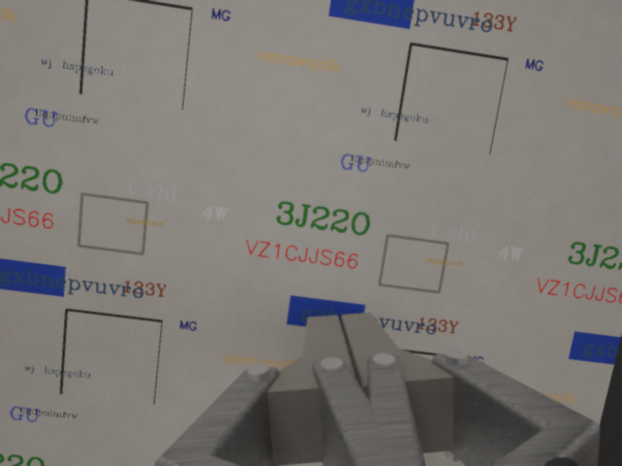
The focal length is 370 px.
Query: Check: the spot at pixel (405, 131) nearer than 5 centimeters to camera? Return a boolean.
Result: false
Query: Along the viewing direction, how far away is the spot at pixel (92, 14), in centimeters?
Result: 9.8
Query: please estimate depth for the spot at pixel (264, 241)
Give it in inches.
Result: 4.2
